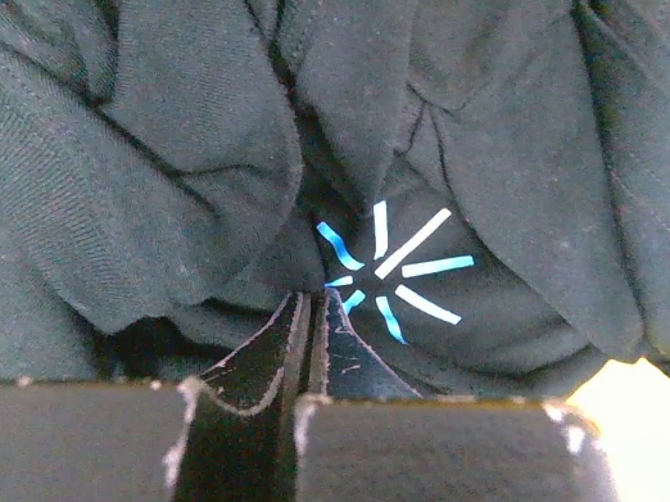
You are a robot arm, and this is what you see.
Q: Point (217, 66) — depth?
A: Approx. 0.104 meters
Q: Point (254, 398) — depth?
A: Approx. 0.071 meters
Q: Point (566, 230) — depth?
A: Approx. 0.134 meters
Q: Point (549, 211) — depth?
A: Approx. 0.132 meters
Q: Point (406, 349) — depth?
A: Approx. 0.156 meters
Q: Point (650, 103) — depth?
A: Approx. 0.120 meters
